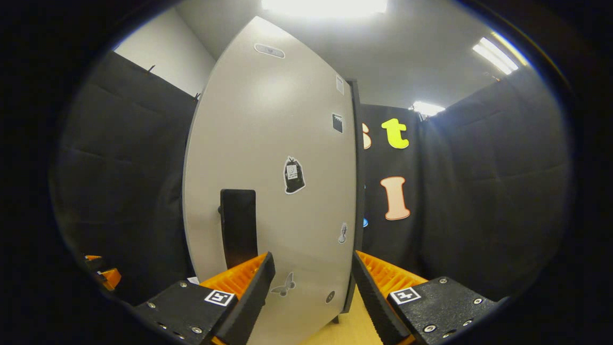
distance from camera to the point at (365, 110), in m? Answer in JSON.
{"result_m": 1.094}
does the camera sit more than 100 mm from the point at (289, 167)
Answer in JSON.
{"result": true}
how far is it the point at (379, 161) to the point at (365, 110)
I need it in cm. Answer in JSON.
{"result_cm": 44.4}
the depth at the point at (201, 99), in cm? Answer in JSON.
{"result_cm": 13.3}
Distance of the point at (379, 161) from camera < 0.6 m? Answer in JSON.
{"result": false}
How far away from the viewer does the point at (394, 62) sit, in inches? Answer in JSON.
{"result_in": 50.1}
